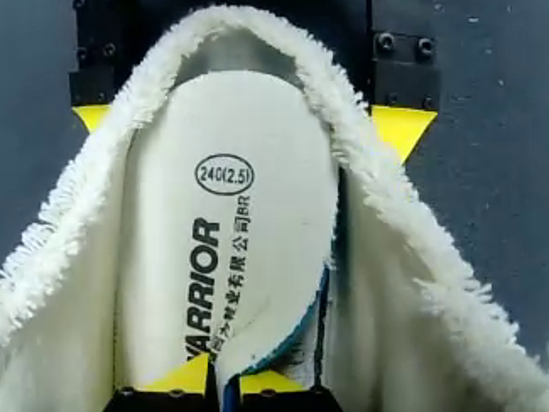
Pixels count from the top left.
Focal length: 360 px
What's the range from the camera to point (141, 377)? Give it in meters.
about 0.089 m
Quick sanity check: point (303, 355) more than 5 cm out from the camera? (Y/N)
Y
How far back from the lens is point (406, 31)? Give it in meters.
about 0.091 m
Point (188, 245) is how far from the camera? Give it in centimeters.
about 9.8 cm
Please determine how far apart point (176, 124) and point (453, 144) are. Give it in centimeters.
about 10.5 cm
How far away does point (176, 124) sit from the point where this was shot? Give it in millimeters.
about 102 mm
